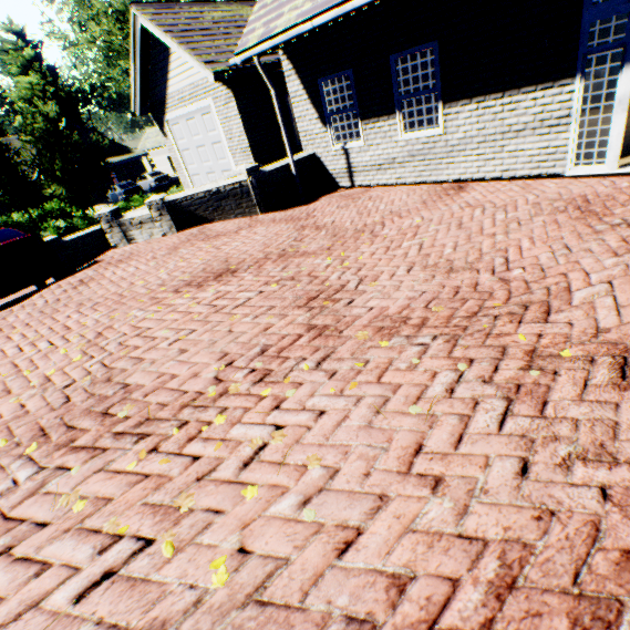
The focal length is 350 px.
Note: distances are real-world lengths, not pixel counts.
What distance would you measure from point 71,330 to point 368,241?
15.1ft

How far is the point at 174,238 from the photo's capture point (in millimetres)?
8332

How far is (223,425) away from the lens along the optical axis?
9.32ft

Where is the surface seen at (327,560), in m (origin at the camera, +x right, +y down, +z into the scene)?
(0.07, 1.28, 1.85)

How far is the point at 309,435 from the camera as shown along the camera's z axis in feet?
8.44

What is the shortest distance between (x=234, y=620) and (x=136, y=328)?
12.2 ft

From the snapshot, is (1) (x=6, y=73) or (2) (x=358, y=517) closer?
(2) (x=358, y=517)

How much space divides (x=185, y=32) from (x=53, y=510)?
12732 mm

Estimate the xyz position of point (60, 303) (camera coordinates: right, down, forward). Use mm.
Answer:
(-4439, -197, 6325)

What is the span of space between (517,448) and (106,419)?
129 inches

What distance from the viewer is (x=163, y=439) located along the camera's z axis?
2.85m

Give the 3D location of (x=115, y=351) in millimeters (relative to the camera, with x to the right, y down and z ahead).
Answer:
(-2328, 426, 4225)

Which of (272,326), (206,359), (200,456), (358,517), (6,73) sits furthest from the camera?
(6,73)

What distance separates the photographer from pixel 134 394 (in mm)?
3434

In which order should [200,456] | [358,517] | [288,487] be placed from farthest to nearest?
1. [200,456]
2. [288,487]
3. [358,517]

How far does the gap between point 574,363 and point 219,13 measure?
584 inches

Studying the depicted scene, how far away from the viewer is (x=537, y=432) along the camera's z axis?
221 cm

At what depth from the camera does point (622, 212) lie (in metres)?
4.65

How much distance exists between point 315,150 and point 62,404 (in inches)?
335

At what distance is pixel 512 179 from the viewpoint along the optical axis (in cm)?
705

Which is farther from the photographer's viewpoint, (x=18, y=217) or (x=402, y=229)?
(x=18, y=217)

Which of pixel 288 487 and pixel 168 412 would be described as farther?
pixel 168 412

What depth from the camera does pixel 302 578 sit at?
1.81 m
